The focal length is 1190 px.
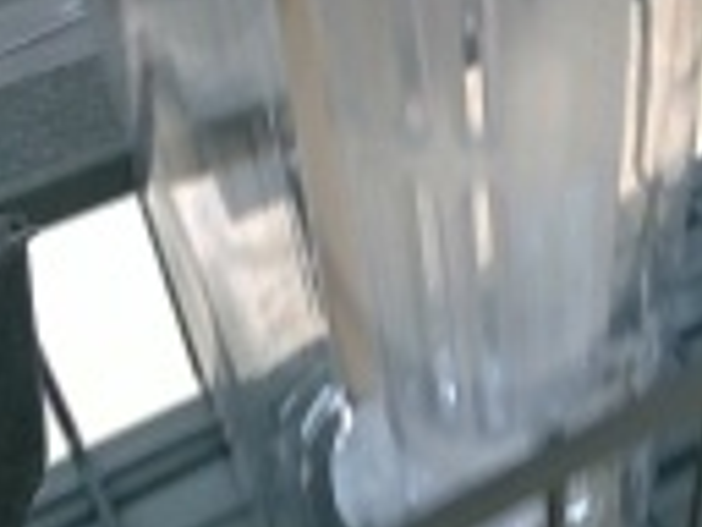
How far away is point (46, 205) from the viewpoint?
0.201m

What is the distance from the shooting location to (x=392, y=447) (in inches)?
5.59

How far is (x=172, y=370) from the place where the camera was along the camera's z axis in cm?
30.7

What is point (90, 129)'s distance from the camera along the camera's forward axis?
1.515m

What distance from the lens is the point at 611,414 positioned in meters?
0.150

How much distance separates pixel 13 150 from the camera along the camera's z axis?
1.498 metres

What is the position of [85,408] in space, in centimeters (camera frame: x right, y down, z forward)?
(-6.6, 3.6, 30.1)

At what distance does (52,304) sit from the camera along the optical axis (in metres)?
0.329

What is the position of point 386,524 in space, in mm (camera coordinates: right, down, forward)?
(5, 32, 148)

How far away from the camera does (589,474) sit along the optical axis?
15.8 centimetres

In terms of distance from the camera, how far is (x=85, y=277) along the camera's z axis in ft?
1.096
